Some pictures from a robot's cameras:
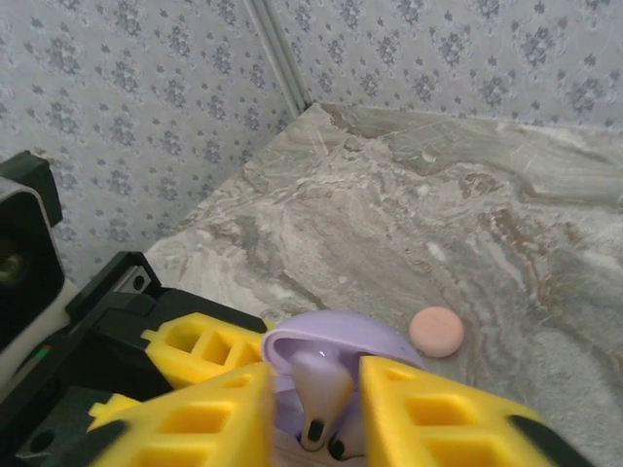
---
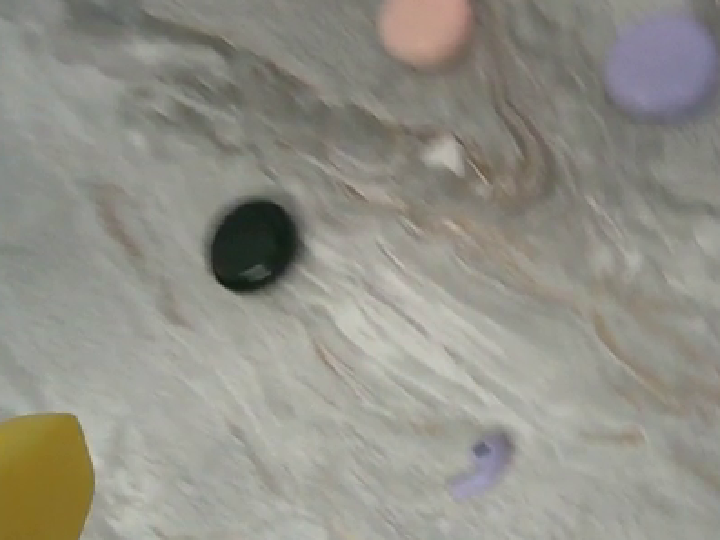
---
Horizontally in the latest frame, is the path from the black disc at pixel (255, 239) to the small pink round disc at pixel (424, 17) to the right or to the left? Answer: right
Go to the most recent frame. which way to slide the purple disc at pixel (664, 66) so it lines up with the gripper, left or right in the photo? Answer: left
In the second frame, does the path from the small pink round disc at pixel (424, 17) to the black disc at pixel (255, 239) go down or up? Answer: down
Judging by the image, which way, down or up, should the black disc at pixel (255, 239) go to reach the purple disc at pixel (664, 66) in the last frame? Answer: up
